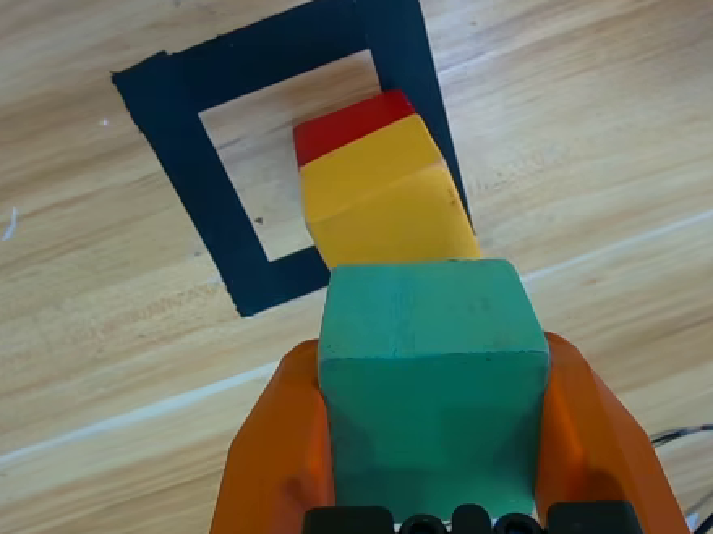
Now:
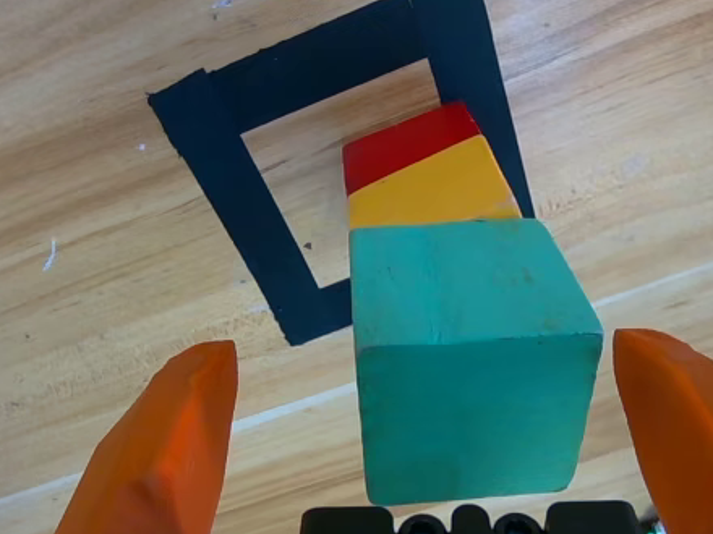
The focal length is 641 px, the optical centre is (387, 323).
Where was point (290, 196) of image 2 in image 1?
[244, 173]
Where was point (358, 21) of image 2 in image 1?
[308, 13]
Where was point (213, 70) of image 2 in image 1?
[174, 52]
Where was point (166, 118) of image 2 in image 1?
[128, 97]
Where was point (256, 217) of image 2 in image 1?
[211, 192]
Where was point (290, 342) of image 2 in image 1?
[241, 313]
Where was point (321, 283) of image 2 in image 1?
[271, 257]
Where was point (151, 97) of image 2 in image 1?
[115, 76]
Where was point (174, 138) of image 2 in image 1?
[136, 116]
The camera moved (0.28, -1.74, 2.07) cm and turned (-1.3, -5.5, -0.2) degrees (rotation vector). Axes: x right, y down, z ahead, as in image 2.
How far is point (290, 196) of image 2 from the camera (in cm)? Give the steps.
Match in image 1: (244, 173)
Lens distortion: small
Corrected for the turn = (244, 173) rotated by (1.3, 5.5, 0.2) degrees = (307, 160)
Disparity in y = 160 - 196 = -36 px
Pixels from centre = 160 - 323 = -163 px
Depth = (focal length · move down - pixels from centre · move ahead) / disparity = (641 · (-1.74) - (-163) · 2.07) / (-36) = (-1115.34 - (-337.41)) / (-36) = -777.93 / (-36) = 21.6 cm
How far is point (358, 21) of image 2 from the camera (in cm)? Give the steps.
Match in image 1: (308, 13)
Lens distortion: small
Corrected for the turn = (308, 13) rotated by (1.3, 5.5, 0.2) degrees = (370, -3)
Disparity in y = -3 - 21 = -24 px
Pixels from centre = -3 - 323 = -326 px
Depth = (focal length · move down - pixels from centre · move ahead) / disparity = (641 · (-1.74) - (-326) · 2.07) / (-24) = (-1115.34 - (-674.82)) / (-24) = -440.52 / (-24) = 18.4 cm
